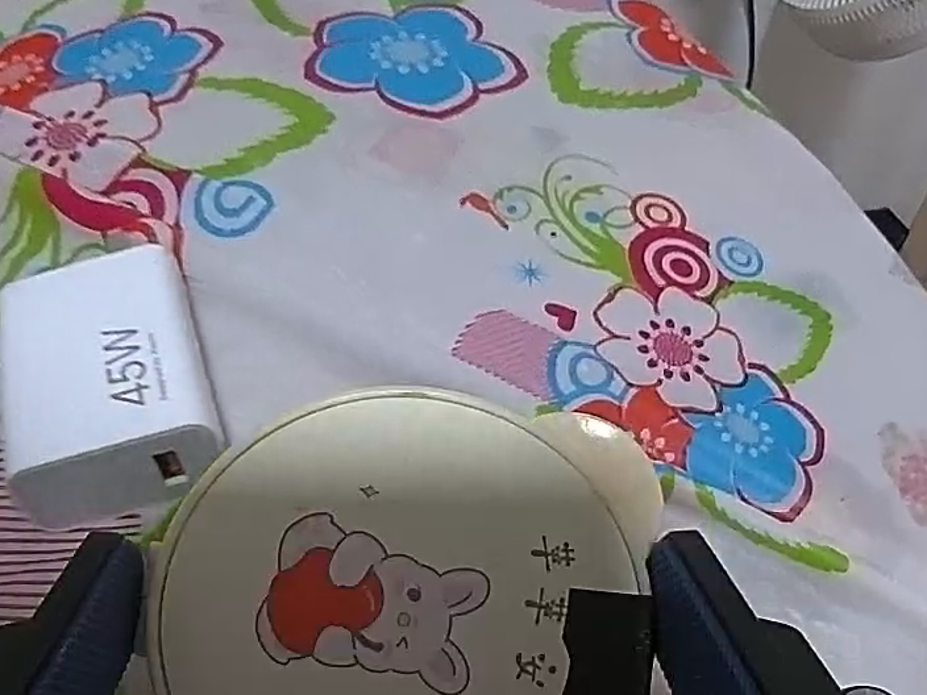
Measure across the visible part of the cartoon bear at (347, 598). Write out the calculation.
True span: about 2.6 cm
Edges: (272, 580), (451, 623)
Apparent span = sqrt((451 - 272)^2 + (623 - 580)^2) = 184 px
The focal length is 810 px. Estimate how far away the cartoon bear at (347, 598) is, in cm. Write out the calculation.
Distance from the camera = focal length * true span / apparent span = 810 * 2.6 / 184 = 11.4 cm
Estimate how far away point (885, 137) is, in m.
1.008
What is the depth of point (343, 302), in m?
0.210
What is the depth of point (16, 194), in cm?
23.1
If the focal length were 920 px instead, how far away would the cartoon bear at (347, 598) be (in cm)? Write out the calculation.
Distance from the camera = focal length * true span / apparent span = 920 * 2.6 / 184 = 13.0 cm
